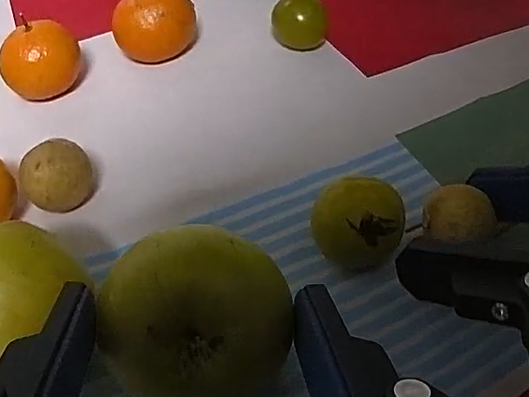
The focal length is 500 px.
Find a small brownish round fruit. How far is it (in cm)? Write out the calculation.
Position in the image: (56, 176)
Endpoints: (20, 190), (93, 163)
Apparent size = sqrt((93 - 20)**2 + (190 - 163)**2) = 78 px
Actual size ~ 2.9 cm
Distance = focal length * actual size / apparent size = 500 * 2.9 / 78 = 18.6 cm
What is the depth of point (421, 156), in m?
0.18
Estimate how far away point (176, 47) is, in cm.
24.0
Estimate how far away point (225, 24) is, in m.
0.27
